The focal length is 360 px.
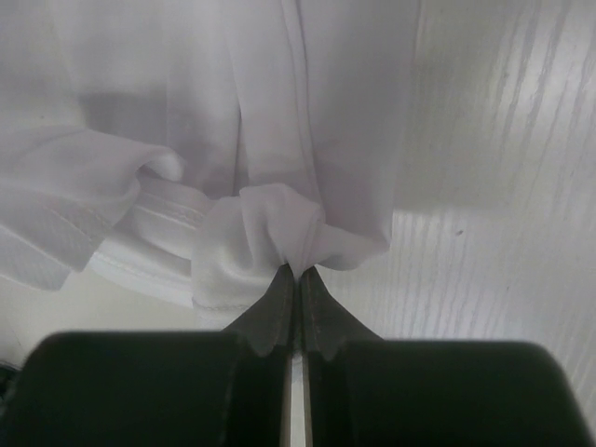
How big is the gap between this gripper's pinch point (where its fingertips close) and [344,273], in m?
0.06

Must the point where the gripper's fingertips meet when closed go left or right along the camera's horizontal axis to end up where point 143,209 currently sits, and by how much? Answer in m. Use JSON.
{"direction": "left", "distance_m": 0.083}

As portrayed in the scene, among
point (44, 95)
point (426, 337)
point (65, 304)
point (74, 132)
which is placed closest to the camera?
point (74, 132)

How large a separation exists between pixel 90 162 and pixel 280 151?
8.6cm

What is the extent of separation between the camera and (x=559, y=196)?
0.15 metres

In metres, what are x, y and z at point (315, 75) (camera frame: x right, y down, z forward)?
(0.005, -0.066, 0.159)

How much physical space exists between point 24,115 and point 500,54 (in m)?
0.29

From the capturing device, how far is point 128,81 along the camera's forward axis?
0.20m

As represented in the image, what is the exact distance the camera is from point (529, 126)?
0.463 feet

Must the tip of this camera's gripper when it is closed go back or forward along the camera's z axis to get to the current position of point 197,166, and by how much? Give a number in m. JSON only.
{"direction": "forward", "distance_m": 0.040}

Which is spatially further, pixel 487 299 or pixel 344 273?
pixel 344 273

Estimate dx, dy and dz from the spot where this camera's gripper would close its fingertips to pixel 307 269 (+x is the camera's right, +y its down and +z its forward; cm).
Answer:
(0.3, -0.1, -1.7)

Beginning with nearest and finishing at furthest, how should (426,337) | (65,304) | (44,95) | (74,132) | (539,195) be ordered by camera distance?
(539,195), (74,132), (426,337), (44,95), (65,304)

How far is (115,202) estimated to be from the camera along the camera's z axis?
0.16 meters

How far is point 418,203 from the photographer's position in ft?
0.55

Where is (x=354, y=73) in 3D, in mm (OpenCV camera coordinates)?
(22, -65, 155)

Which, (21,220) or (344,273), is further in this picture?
(344,273)

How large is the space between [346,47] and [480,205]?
90 millimetres

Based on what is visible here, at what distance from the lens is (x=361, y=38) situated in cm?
14.8

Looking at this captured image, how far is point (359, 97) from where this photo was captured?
159 mm

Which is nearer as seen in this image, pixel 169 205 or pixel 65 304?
pixel 169 205

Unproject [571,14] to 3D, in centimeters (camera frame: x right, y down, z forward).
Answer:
(9.1, -7.2, 12.3)

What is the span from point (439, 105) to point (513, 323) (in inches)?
4.45

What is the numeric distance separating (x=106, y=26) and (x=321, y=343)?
0.21m

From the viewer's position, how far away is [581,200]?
0.478 feet

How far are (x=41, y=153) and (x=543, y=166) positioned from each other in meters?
0.22

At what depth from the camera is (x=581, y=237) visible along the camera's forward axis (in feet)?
0.50
